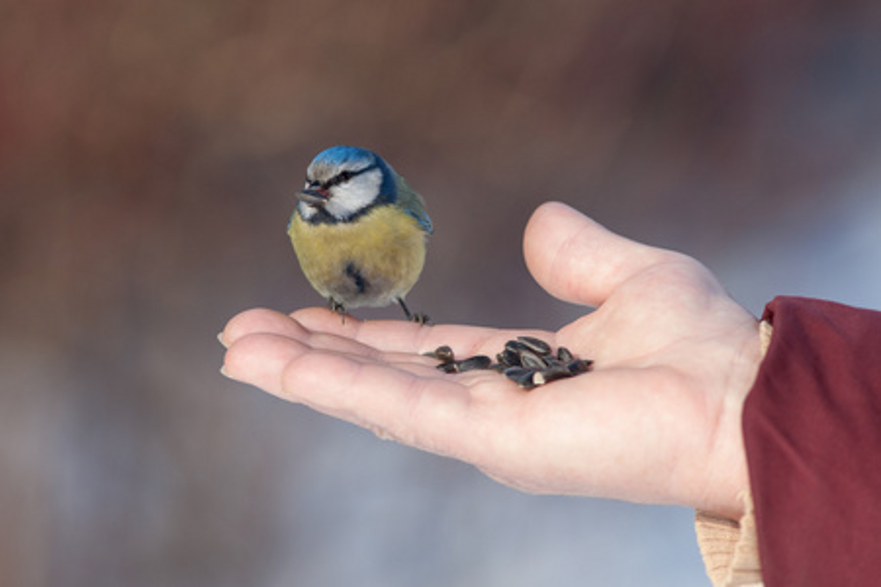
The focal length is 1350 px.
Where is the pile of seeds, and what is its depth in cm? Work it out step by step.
Location: (519, 362)
Edge pixels: (425, 355), (592, 364)
Span in the image = √((592 − 425)² + (364 − 355)²) = 167 px
Actual span ≈ 4.6 cm
Distance from the camera = focal length × actual span ÷ span in the image = 1350 × 4.6 ÷ 167 = 37.2 cm
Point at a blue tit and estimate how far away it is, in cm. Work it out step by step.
Location: (359, 231)
Edge pixels: (333, 147), (410, 319)
Span in the image = √((410 − 333)² + (319 − 147)²) = 188 px
Actual span ≈ 6.2 cm
Distance from the camera = focal length × actual span ÷ span in the image = 1350 × 6.2 ÷ 188 = 44.5 cm
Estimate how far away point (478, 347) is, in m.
0.42
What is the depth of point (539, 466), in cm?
33.1
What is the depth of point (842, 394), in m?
0.32
